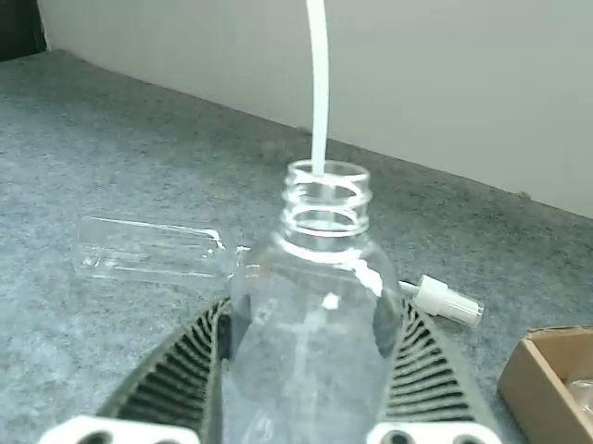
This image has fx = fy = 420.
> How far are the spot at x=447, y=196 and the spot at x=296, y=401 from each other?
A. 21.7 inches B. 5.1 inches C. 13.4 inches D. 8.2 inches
C
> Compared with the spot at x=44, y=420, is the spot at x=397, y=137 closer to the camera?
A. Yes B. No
B
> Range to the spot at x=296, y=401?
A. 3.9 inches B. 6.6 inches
A
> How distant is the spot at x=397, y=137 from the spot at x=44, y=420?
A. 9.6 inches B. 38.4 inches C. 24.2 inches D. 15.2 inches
D
